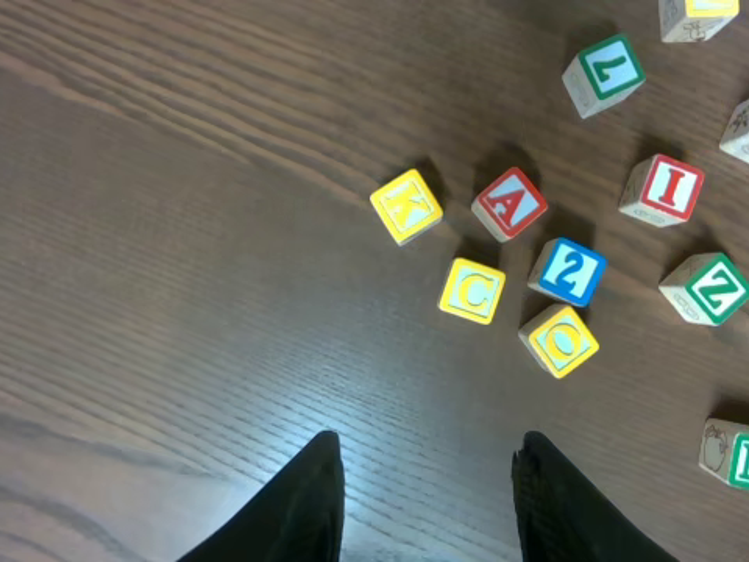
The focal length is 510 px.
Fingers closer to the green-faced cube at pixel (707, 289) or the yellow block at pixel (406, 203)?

the yellow block

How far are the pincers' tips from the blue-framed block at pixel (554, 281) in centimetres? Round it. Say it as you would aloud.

twenty centimetres

